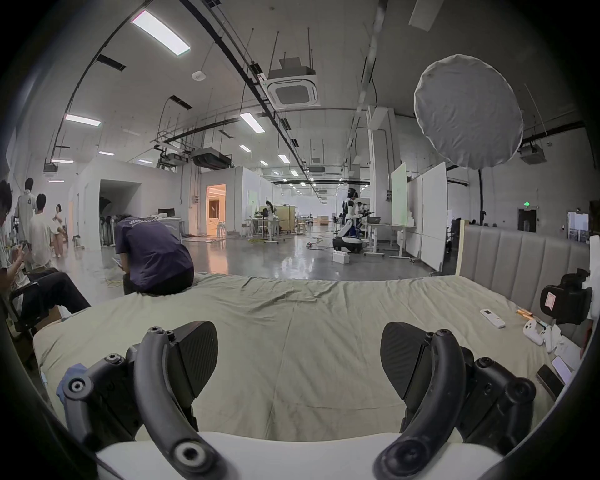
- Who's closer to the camera, point (215, 132) or point (262, 184)?
- Point (215, 132)
- Who's closer to the camera, point (251, 344) or point (383, 317)?
- Point (251, 344)
- Who's closer to the camera, point (181, 209) or point (309, 163)?
- Point (181, 209)
